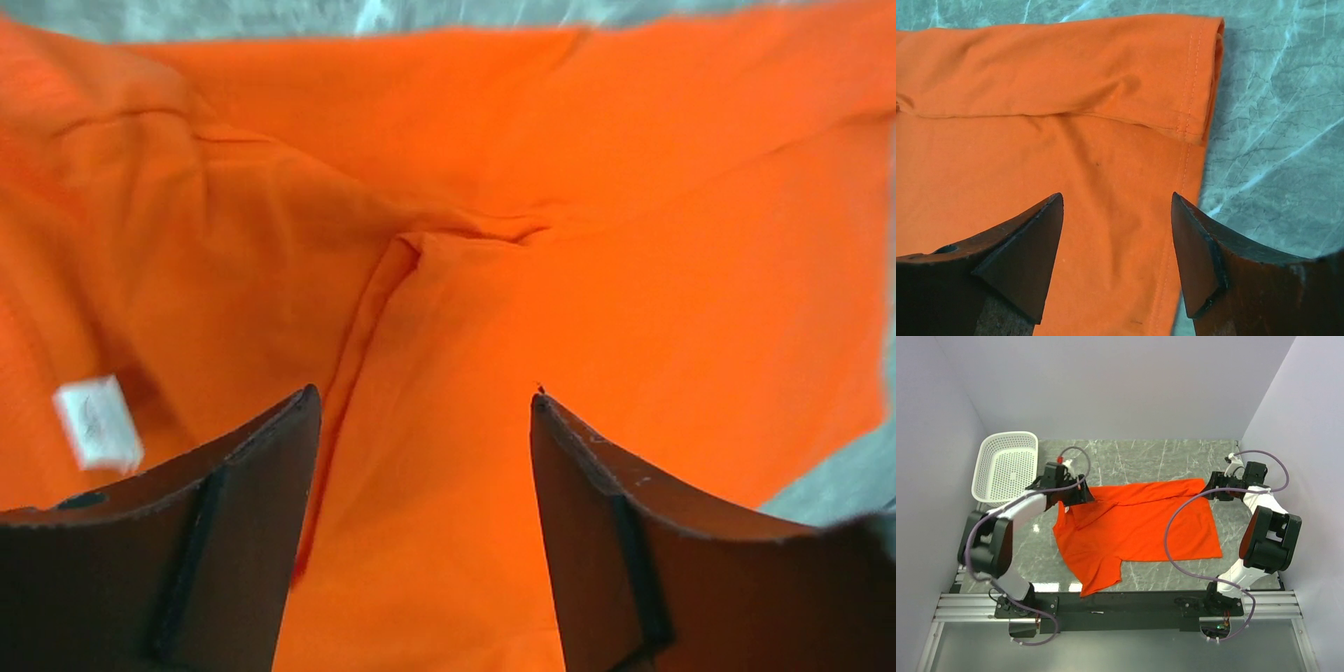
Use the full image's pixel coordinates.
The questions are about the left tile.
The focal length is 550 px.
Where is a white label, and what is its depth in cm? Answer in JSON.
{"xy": [98, 422], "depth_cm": 17.6}
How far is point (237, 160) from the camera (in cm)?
17.9
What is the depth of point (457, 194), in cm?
23.4
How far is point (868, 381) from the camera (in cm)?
47.6
